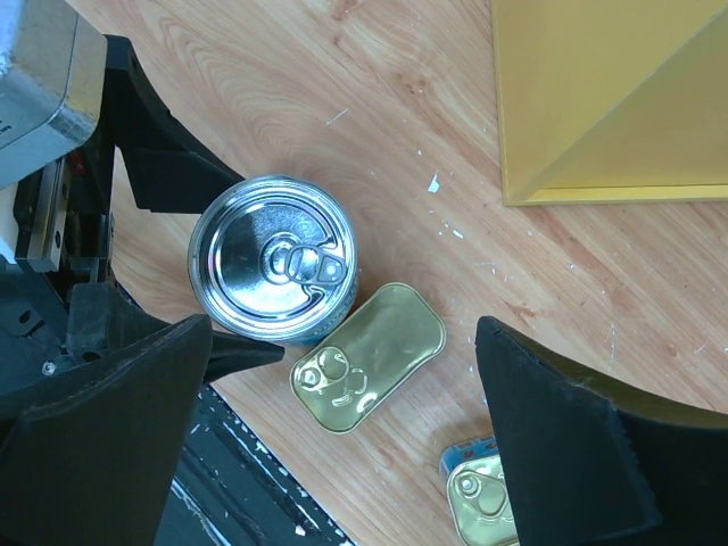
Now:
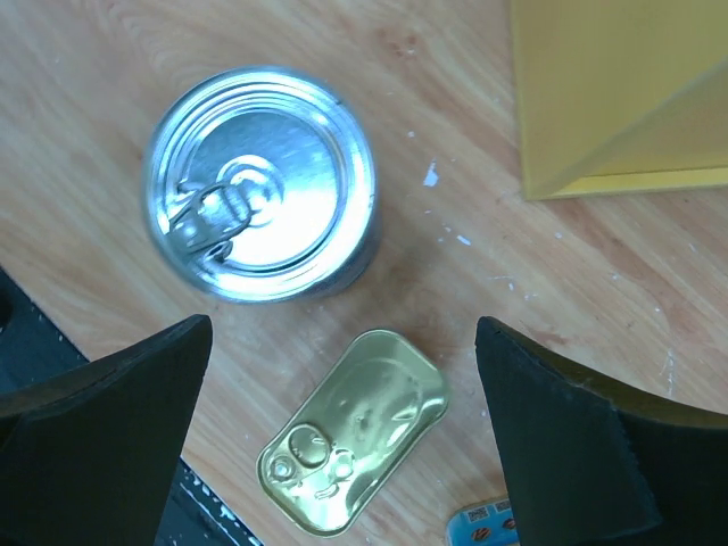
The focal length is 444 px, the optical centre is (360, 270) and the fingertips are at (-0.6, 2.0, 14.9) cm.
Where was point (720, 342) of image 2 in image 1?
[649, 318]
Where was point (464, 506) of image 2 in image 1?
[454, 442]
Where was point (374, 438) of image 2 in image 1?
[383, 365]
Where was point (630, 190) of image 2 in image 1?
[582, 201]
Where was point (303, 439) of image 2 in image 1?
[329, 357]
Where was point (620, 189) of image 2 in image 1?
[574, 200]
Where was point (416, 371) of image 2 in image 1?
[422, 319]
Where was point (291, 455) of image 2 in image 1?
[319, 368]
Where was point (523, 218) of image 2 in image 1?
[503, 219]
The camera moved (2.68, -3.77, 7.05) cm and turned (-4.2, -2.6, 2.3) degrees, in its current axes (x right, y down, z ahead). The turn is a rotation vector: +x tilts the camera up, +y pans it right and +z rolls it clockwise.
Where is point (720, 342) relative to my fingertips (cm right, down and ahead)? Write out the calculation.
Same point in image 1: (649, 318)
Lens distortion: small
Corrected for the turn = (649, 318) rotated by (4.2, 2.6, -2.3) degrees = (678, 274)
Disparity in y = 274 - 342 = -68 px
Pixels from centre = 274 - 270 = 4 px
Depth = (focal length * move down - pixels from centre * move ahead) / disparity = (444 * (-3.77) - 4 * 7.05) / (-68) = (-1673.88 - 28.2) / (-68) = -1702.08 / (-68) = 25.0 cm
Right of the camera ≈ 20.5 cm
Down from the camera ≈ 4.2 cm
From the fingertips = (right, down, depth) - fingertips = (20.5, 4.2, 25.0) - (-0.6, 2.0, 14.9) = (21.1, 2.2, 10.1) cm
Is that point where the fingertips would close? no
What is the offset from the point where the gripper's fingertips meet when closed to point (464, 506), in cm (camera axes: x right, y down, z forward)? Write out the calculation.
Same point in image 1: (454, 442)
Lens distortion: small
Corrected for the turn = (454, 442) rotated by (4.2, 2.6, -2.3) degrees = (479, 403)
Disparity in y = 403 - 506 = -103 px
Pixels from centre = 403 - 270 = 133 px
Depth = (focal length * move down - pixels from centre * move ahead) / disparity = (444 * (-3.77) - 133 * 7.05) / (-103) = (-1673.88 - 937.65) / (-103) = -2611.53 / (-103) = 25.4 cm
Right of the camera ≈ 6.0 cm
Down from the camera ≈ 13.7 cm
From the fingertips = (right, down, depth) - fingertips = (6.0, 13.7, 25.4) - (-0.6, 2.0, 14.9) = (6.6, 11.7, 10.5) cm
Is that point where the fingertips would close? no
